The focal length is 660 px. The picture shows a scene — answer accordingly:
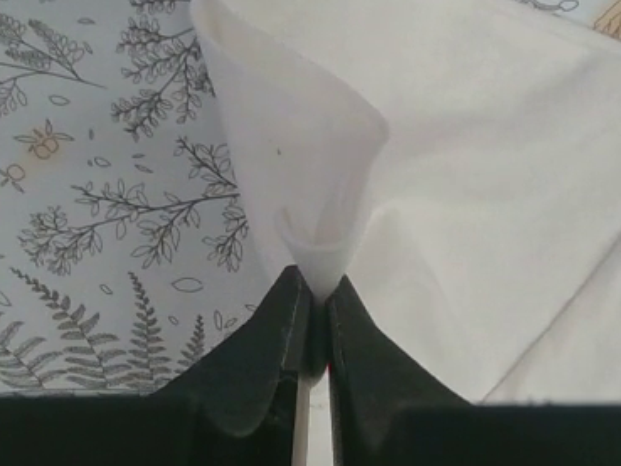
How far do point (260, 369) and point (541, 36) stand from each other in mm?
146

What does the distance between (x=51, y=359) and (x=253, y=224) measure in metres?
0.097

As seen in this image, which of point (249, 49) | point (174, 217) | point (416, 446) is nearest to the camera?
point (416, 446)

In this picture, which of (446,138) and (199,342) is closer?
(446,138)

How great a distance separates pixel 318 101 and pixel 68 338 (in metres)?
0.127

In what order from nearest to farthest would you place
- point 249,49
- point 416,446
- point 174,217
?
point 416,446
point 249,49
point 174,217

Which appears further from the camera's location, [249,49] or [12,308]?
[12,308]

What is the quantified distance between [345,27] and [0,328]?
0.539 ft

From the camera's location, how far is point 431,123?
199 mm

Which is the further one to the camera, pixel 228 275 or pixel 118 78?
pixel 228 275

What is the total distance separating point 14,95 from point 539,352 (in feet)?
0.635

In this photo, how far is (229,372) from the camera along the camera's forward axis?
8.8 centimetres

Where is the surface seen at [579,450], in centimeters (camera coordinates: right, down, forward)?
(1.3, 1.1, 3.3)

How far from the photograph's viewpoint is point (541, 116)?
0.644ft

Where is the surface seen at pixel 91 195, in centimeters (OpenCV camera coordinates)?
(-7.3, -1.3, 22.2)

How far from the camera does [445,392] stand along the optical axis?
8.3 centimetres

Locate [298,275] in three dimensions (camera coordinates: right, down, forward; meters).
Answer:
(-0.002, 0.009, 0.140)

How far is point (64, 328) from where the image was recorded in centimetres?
24.1

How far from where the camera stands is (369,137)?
0.202 meters

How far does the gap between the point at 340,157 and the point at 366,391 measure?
5.09 inches

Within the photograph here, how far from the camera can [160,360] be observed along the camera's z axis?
242mm

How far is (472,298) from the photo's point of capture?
0.719 ft

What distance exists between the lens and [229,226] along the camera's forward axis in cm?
22.1
